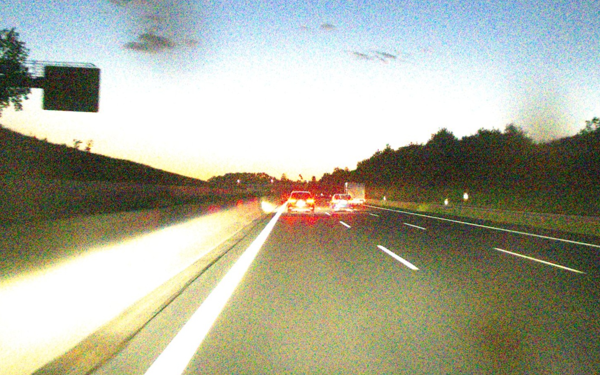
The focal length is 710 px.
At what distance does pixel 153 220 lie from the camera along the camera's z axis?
12092 mm

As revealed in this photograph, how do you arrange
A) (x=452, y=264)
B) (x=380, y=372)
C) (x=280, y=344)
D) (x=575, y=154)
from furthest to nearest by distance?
(x=575, y=154)
(x=452, y=264)
(x=280, y=344)
(x=380, y=372)

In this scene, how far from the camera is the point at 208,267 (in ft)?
49.5

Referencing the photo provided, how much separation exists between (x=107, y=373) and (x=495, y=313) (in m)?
5.28

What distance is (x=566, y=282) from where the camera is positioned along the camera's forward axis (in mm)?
12735

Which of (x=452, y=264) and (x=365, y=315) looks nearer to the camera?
(x=365, y=315)

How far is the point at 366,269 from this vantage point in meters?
14.6

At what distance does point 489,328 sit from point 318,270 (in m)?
6.49

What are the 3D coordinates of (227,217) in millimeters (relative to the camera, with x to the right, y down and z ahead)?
(-2546, 1017, 24976)

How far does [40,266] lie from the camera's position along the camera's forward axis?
6698 millimetres

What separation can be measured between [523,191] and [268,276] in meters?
45.6

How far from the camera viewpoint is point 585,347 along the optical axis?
7.22 meters

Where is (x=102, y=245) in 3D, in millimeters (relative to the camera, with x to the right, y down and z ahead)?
(-2462, 695, 8887)

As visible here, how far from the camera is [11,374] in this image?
18.3 ft

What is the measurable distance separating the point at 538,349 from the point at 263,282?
19.4 ft

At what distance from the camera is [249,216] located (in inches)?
1445

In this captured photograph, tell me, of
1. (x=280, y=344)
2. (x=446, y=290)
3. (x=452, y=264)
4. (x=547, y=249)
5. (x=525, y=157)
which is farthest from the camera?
(x=525, y=157)

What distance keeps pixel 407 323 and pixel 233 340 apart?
227cm

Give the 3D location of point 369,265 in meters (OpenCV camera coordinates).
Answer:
(1.51, 1.63, 15.44)

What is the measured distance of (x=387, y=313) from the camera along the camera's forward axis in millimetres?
9249

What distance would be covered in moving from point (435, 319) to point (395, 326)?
0.76 m

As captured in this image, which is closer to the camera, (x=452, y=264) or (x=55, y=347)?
(x=55, y=347)

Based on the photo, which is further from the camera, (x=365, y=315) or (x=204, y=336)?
(x=365, y=315)
